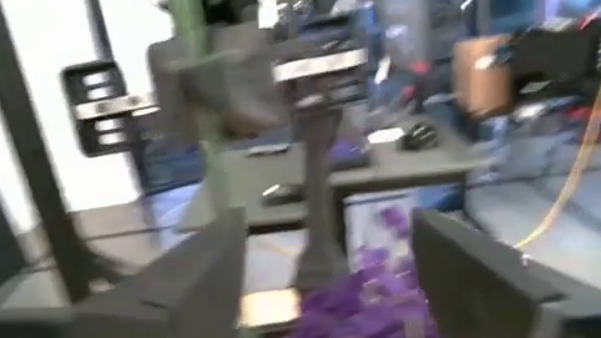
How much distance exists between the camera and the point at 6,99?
494mm

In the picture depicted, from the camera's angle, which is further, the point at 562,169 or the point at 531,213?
the point at 562,169

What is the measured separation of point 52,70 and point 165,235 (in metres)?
1.495

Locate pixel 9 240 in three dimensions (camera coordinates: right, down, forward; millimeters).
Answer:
(-2018, 491, 2765)

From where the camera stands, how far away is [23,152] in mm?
517

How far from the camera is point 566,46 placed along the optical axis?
2.055 meters

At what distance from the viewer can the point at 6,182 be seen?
2817 mm

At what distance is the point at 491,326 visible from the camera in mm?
71

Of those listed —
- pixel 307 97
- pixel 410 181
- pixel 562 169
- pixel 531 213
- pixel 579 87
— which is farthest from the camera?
pixel 562 169

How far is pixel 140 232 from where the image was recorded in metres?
3.155

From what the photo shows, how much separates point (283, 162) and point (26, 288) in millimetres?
2350

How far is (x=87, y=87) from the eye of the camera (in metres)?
0.227

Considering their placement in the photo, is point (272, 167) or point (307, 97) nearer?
point (307, 97)

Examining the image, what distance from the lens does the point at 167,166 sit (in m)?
3.483

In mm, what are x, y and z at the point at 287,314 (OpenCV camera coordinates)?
(-24, 269, 754)

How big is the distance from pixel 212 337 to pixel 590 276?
2.504 metres

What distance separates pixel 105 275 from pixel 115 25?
8.440 ft

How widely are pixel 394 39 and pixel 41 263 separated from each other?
3.047 m

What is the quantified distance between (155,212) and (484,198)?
2.595m

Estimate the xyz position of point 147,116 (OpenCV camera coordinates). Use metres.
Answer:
(-0.090, -0.031, 0.234)

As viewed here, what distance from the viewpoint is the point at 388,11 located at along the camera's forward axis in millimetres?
1207

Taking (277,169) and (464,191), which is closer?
(277,169)

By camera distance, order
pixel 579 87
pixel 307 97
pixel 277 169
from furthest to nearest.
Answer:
1. pixel 579 87
2. pixel 277 169
3. pixel 307 97
